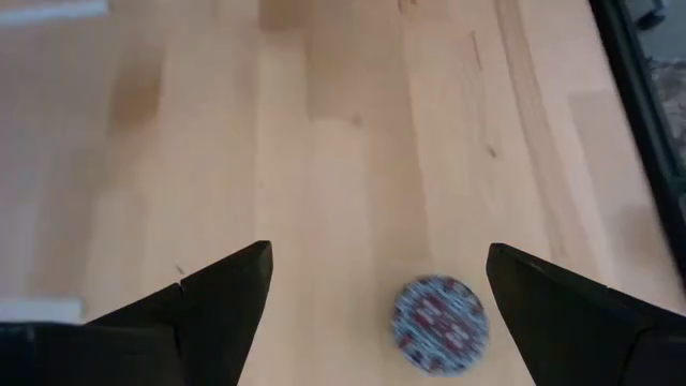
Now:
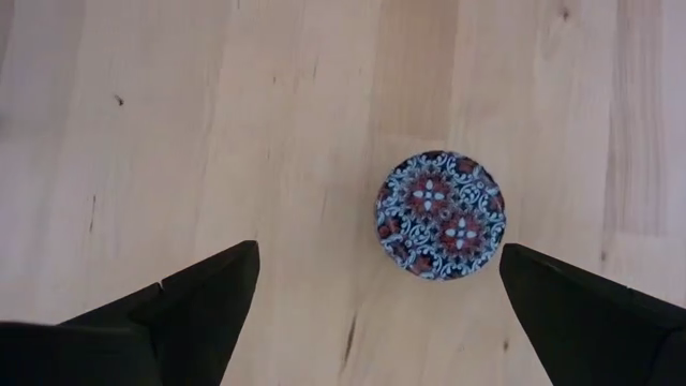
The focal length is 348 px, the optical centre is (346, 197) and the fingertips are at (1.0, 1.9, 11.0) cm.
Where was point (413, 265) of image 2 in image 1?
[428, 367]
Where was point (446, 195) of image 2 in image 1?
[441, 310]
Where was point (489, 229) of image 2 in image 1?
[477, 330]
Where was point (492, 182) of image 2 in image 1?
[471, 294]
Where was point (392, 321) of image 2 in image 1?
out of view
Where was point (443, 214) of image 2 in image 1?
[442, 324]
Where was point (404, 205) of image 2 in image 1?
[413, 322]
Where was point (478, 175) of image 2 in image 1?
[460, 290]
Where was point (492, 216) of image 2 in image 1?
[477, 319]
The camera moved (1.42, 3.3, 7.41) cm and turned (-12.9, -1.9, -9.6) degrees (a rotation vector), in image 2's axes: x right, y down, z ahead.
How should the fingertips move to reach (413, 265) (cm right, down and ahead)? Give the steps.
Match in image 1: (428, 367)
Lens distortion: small, but there's too little parallax to triangulate reliably
Depth ≈ 16.5 cm
Right of the camera = (x − centre x) × depth ÷ focal length = (413 − 346) × 16.5 ÷ 348 = 3.2 cm
Down from the camera = (y − centre y) × depth ÷ focal length = (265 − 197) × 16.5 ÷ 348 = 3.2 cm
Offset = (right, down, depth) − fingertips = (3.2, 3.2, 16.5) − (1.0, 1.9, 11.0) = (2.2, 1.3, 5.5) cm
Between the fingers? no
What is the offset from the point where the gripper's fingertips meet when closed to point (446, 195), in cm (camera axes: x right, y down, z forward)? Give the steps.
Match in image 1: (441, 310)
Lens distortion: small
Corrected for the turn = (441, 310) rotated by (12.9, 1.9, 9.6) degrees = (435, 243)
Shift in y = 243 − 195 = 48 px
Pixels from centre = 243 − 197 = 46 px
Depth = (focal length × move down − pixels from centre × move ahead) ÷ shift = (348 × 3.3 − 46 × 7.41) ÷ 48 = (1148.4 − 340.86) ÷ 48 = 807.54 ÷ 48 = 16.8 cm
Right of the camera = (x − centre x) × depth ÷ focal length = (446 − 346) × 16.8 ÷ 348 = 4.8 cm
Down from the camera = (y − centre y) × depth ÷ focal length = (195 − 197) × 16.8 ÷ 348 = -0.1 cm
Offset = (right, down, depth) − fingertips = (4.8, -0.1, 16.8) − (1.0, 1.9, 11.0) = (3.8, -2.0, 5.8) cm
Between the fingers? no
